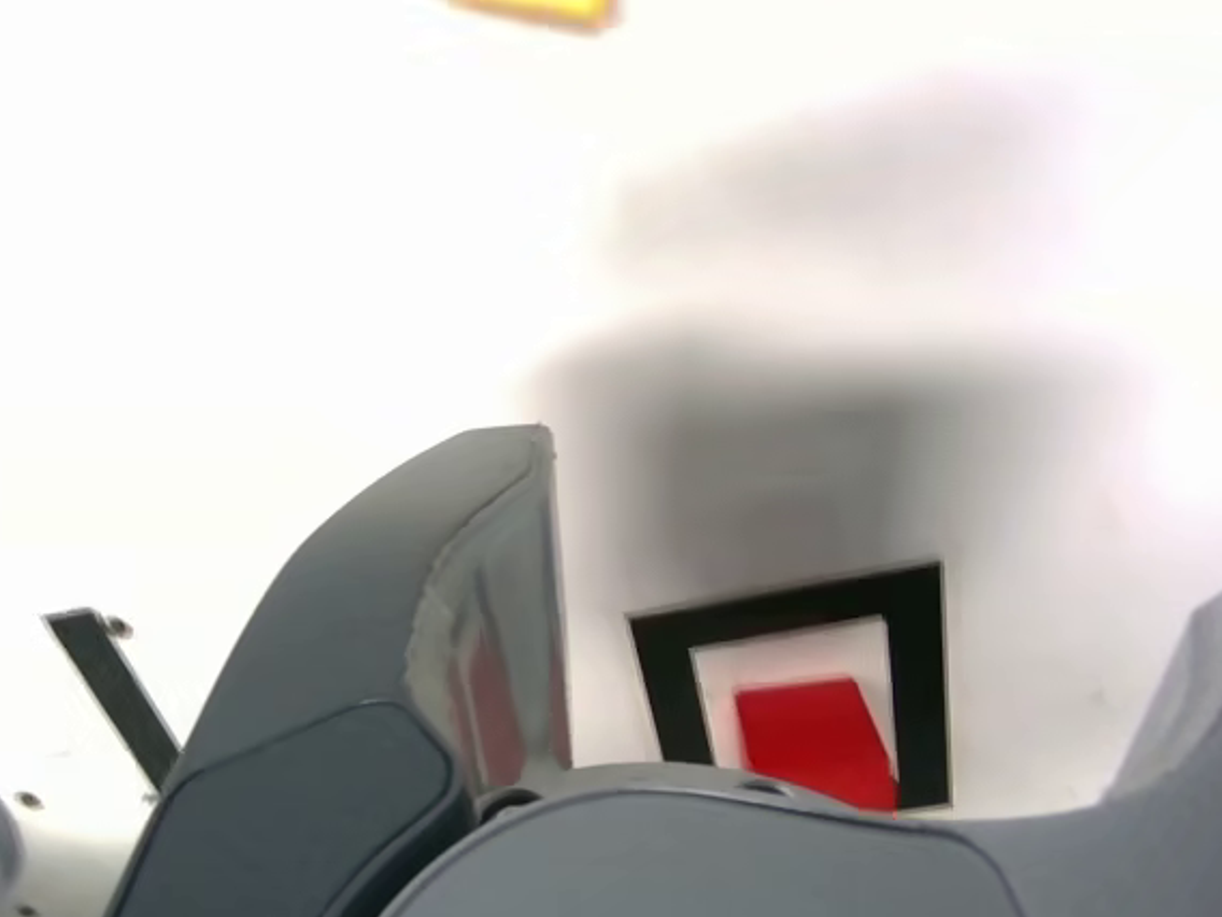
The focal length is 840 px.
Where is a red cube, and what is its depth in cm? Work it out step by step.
Position in the image: (816, 737)
Endpoints: (741, 755), (883, 742)
Apparent span = sqrt((883 - 741)**2 + (755 - 742)**2) = 143 px
Actual span ~ 4.1 cm
Distance = focal length * actual span / apparent span = 840 * 4.1 / 143 = 24.1 cm
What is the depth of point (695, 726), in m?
0.288
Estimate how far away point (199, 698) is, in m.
0.294
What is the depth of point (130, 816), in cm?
32.3
